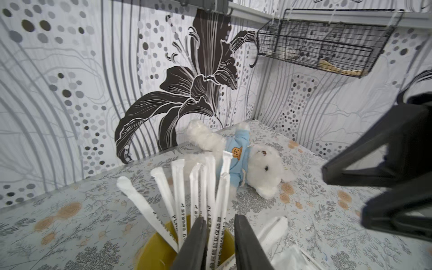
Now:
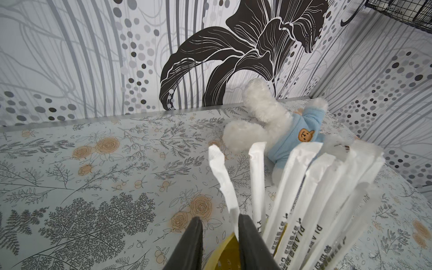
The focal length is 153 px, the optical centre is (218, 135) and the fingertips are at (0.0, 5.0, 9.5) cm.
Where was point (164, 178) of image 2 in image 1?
[126, 223]
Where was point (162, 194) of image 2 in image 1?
[125, 236]
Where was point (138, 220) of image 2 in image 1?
[103, 266]
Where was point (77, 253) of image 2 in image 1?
out of view
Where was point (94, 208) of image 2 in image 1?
[60, 269]
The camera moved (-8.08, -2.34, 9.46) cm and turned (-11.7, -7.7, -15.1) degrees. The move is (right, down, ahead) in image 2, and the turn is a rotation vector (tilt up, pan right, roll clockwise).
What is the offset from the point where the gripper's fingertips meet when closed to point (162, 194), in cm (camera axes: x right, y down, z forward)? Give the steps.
Same point in image 1: (125, 236)
Lens distortion: small, but non-square pixels can throw off triangulation
Depth by eye ≈ 27.4 cm
Right of the camera ≈ -10.2 cm
Down from the camera ≈ 9.8 cm
Offset = (right, down, depth) − fingertips = (-10.2, 9.8, 27.4) − (0.0, 5.0, 9.5) = (-10.2, 4.8, 17.9) cm
Would closing now pinch that exact spot? no
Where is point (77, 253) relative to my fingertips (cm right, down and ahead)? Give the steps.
Same point in image 1: out of view, so can't triangulate
Depth by eye ≈ 20.3 cm
Right of the camera ≈ -18.9 cm
Down from the camera ≈ 14.7 cm
Offset = (right, down, depth) − fingertips = (-18.9, 14.7, 20.3) − (0.0, 5.0, 9.5) = (-18.9, 9.7, 10.8) cm
Would closing now pinch that exact spot? no
